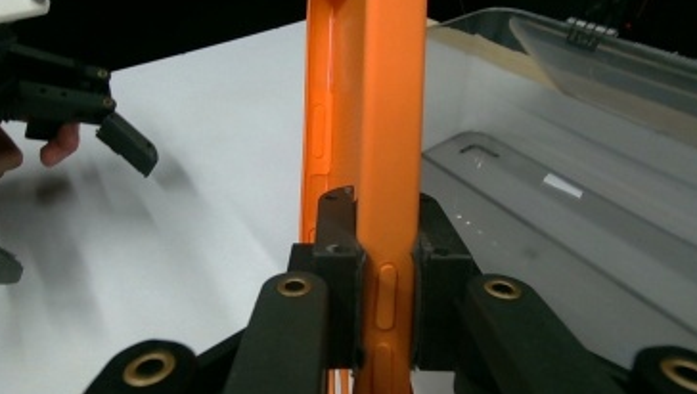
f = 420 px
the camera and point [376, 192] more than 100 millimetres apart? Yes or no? No
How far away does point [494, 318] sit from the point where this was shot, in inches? Seen from the camera, point [494, 318] lies at a depth of 2.4 inches.
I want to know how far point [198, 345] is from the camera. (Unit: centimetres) From the lens, point [198, 345] is about 20.7 centimetres away.
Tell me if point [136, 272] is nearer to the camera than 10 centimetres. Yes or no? No
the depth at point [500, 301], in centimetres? Point [500, 301] is at a depth of 6.6 centimetres.
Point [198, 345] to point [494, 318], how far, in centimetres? The distance separating point [198, 345] and point [494, 318] is roughly 18.3 centimetres.
